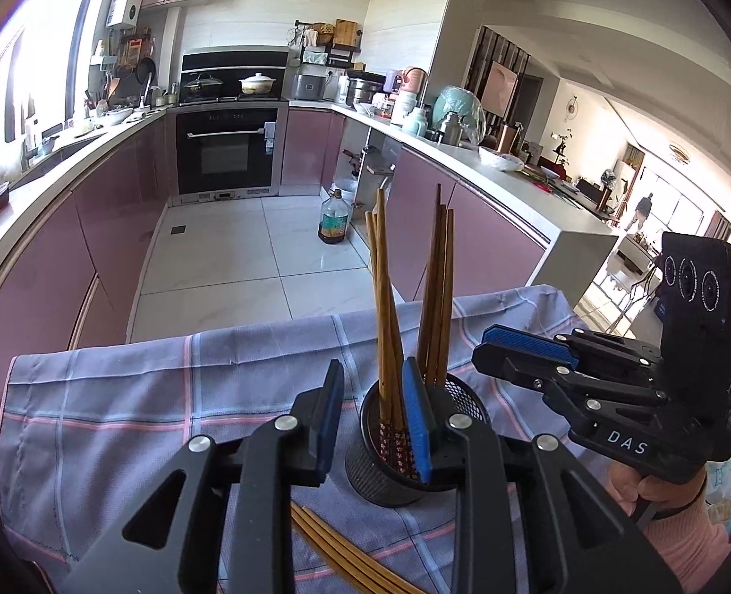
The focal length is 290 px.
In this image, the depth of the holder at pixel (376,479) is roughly 16.7 centimetres.
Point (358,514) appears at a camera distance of 18.8 centimetres.
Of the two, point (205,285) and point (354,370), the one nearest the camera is point (354,370).
